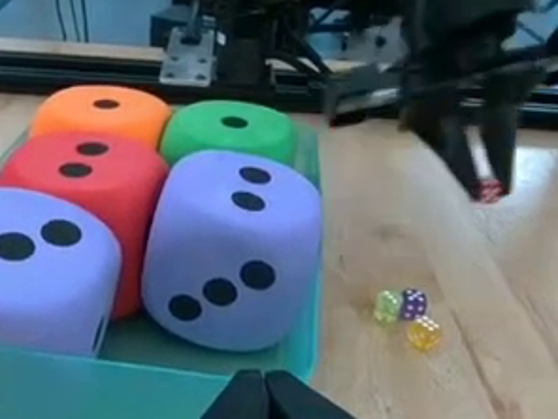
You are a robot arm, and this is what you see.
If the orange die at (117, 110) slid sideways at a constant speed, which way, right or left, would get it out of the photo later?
right
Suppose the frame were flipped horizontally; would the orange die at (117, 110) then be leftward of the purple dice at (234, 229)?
no
